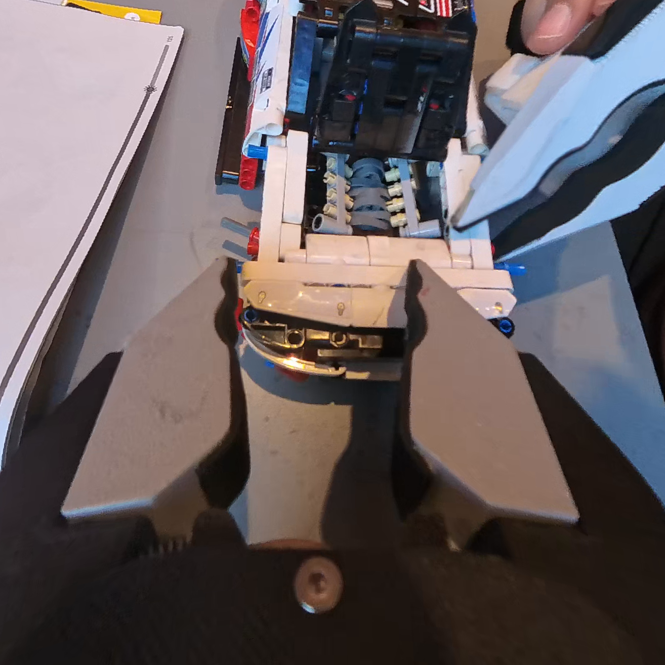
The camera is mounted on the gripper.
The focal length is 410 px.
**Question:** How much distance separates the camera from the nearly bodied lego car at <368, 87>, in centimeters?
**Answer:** 13.6 centimeters.

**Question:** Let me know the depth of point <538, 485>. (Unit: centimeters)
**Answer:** 6.8 centimeters.

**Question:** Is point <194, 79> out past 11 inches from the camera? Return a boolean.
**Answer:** False

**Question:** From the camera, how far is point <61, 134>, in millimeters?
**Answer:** 185 millimeters.

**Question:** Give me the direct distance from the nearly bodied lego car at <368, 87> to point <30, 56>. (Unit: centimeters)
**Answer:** 19.1 centimeters.

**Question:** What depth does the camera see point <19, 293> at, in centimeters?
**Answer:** 14.7 centimeters.

